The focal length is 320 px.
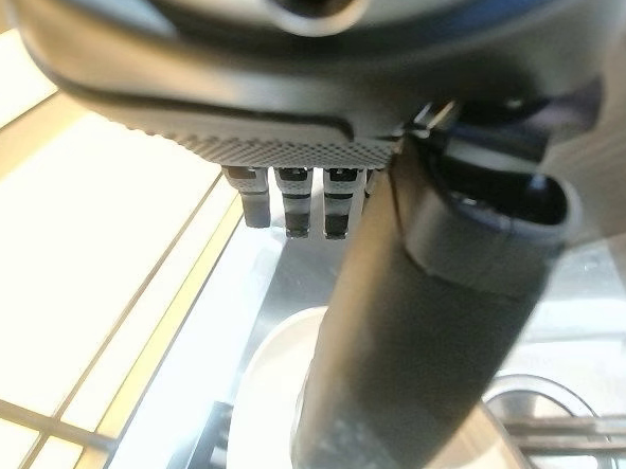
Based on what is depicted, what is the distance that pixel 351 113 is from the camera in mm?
55

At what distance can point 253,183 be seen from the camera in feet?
0.460

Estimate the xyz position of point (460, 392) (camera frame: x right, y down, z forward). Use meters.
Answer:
(0.030, 0.032, 0.062)

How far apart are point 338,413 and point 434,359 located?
30 mm

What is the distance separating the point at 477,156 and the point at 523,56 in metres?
0.014

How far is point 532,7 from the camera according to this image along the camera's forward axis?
0.039 m

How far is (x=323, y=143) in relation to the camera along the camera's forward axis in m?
0.067

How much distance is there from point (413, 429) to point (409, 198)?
0.054 m

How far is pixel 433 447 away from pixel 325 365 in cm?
3.2

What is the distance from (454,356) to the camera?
58 mm

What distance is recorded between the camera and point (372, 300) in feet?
0.199

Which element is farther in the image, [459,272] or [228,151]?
[228,151]

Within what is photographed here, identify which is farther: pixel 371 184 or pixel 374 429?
pixel 371 184

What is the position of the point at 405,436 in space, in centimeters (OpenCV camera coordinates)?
(2.1, 4.7, 7.1)

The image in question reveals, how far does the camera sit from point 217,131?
0.216 ft

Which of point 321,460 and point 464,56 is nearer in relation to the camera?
point 464,56

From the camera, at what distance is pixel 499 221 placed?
4.7cm

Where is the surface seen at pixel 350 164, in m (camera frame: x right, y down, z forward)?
(0.009, -0.016, 0.077)

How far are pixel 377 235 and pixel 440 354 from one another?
25mm

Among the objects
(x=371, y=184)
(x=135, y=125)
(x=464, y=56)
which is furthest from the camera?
(x=371, y=184)

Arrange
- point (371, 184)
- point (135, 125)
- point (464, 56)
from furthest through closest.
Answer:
point (371, 184) > point (135, 125) > point (464, 56)

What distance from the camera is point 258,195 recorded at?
152 millimetres
